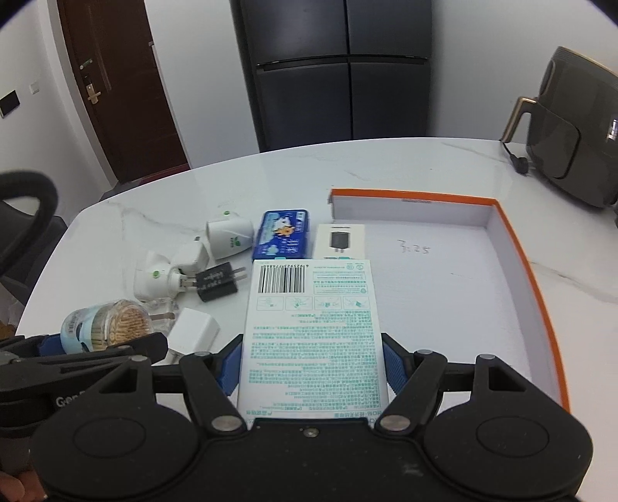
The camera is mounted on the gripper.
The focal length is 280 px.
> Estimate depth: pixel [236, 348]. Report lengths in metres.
0.117
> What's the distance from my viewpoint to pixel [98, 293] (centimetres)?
35.4
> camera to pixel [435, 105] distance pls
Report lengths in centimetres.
120.6
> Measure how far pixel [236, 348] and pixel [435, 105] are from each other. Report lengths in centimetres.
155.8
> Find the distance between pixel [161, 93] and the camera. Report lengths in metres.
1.617
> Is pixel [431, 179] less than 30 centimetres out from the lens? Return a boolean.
False
